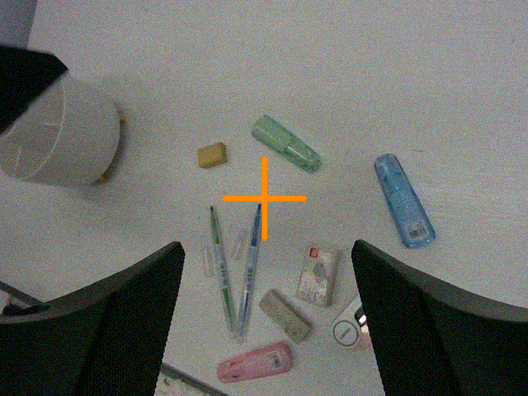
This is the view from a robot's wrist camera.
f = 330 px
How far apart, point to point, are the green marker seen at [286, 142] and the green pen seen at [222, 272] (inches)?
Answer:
Close to 6.1 inches.
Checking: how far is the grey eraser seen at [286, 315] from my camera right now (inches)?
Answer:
Depth: 12.2 inches.
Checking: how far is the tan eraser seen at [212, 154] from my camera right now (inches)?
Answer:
Maybe 14.5 inches.
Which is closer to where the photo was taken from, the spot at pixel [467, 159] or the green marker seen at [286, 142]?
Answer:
The spot at pixel [467, 159].
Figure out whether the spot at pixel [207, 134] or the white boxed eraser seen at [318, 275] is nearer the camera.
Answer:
The white boxed eraser seen at [318, 275], I think.
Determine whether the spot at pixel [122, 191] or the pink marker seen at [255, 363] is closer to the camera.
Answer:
The nearer one is the pink marker seen at [255, 363].
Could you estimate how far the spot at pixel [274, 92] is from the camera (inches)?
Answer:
About 14.1 inches.
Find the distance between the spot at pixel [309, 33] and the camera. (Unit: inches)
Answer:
About 13.7 inches from the camera.
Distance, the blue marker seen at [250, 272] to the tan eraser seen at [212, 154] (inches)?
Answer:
Estimated: 5.5 inches.
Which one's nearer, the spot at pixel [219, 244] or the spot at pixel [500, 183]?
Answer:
The spot at pixel [500, 183] is nearer.
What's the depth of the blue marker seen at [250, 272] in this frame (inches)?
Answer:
I'd estimate 13.3 inches.
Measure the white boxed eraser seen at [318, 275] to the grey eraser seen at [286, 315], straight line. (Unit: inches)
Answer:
Straight line: 2.1 inches.
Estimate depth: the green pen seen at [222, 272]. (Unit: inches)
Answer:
Looks like 13.9 inches.
